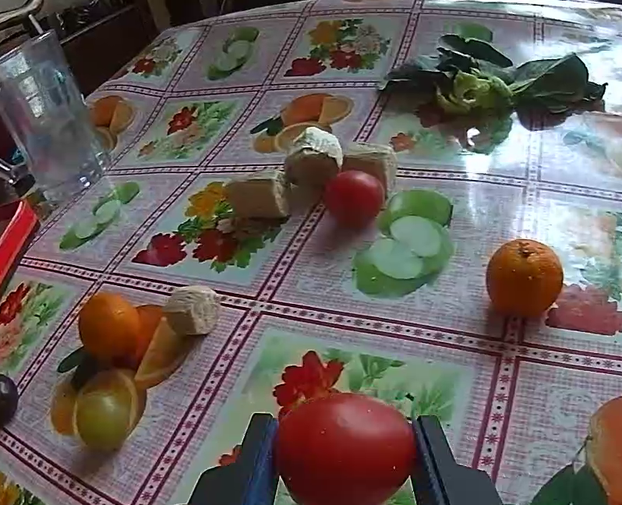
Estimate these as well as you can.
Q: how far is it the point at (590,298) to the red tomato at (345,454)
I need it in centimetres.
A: 15.9
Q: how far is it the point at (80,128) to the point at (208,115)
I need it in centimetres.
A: 12.3
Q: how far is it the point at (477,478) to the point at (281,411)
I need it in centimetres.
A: 11.6
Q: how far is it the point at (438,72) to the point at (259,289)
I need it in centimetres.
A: 22.8
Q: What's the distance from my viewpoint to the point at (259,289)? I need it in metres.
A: 0.251
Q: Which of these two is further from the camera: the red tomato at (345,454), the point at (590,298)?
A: point at (590,298)
